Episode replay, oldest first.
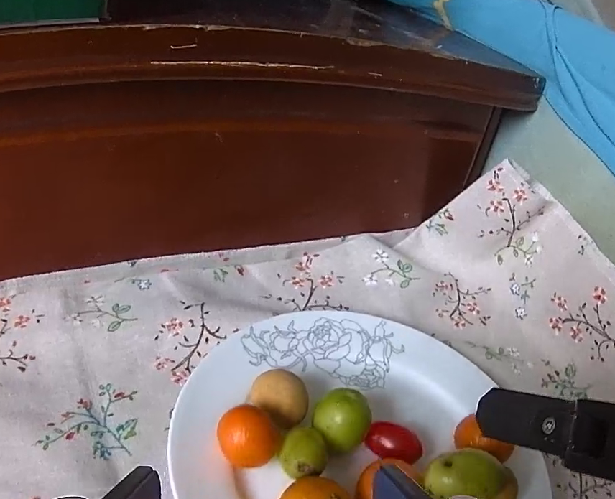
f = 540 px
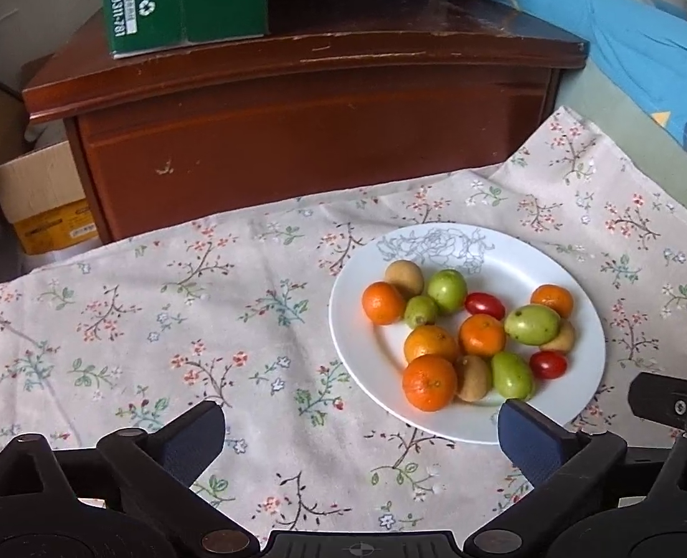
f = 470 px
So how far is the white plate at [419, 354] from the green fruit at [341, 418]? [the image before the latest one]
96mm
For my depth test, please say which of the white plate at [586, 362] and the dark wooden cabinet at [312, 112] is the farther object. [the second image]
the dark wooden cabinet
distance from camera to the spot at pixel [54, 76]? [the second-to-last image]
227mm
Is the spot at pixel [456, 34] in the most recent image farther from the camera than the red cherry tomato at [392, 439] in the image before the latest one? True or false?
true
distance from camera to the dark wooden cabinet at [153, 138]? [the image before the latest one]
287mm
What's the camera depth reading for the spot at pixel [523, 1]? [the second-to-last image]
395mm
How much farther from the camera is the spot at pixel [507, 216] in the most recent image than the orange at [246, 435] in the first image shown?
199mm
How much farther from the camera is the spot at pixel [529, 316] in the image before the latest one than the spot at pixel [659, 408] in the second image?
240mm
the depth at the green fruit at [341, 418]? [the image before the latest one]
245mm
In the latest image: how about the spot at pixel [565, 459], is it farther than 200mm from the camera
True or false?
false
